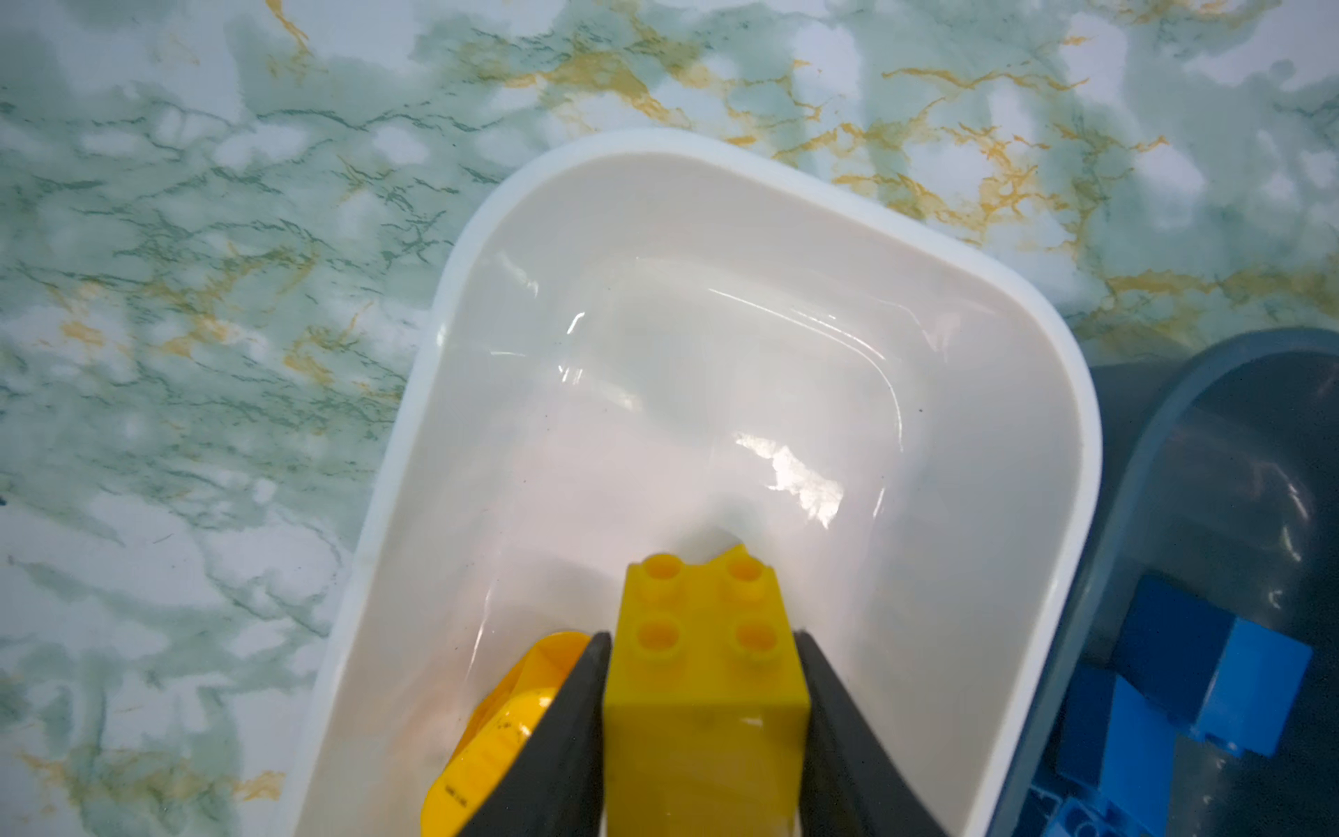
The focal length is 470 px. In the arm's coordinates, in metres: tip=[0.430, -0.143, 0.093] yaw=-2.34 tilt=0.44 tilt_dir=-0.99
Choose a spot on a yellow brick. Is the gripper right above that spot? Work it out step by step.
Yellow brick: at (707, 703)
Where the gripper would land: (693, 660)
Gap right in the picture ~ -0.001 m
Gap up in the picture ~ 0.005 m (measured parallel to the ground, though from here the point appears below the landing spot)
Picture right, in the arm's axes = (cos(yaw), sin(yaw)) = (cos(-2.34), sin(-2.34)) = (-0.696, -0.718)
Picture up, in the arm's axes = (-sin(yaw), cos(yaw)) = (0.718, -0.696)
Move = gap right * picture right + gap up * picture up = -0.001 * (-0.696, -0.718) + 0.005 * (0.718, -0.696) = (0.004, -0.003) m
Target = tip + move = (0.430, -0.143) + (0.004, -0.003) = (0.434, -0.146) m
Distance to move = sqrt(0.004**2 + (-0.003)**2) = 0.005 m
Lined up (within 0.02 m)? 0.005 < 0.02, so yes
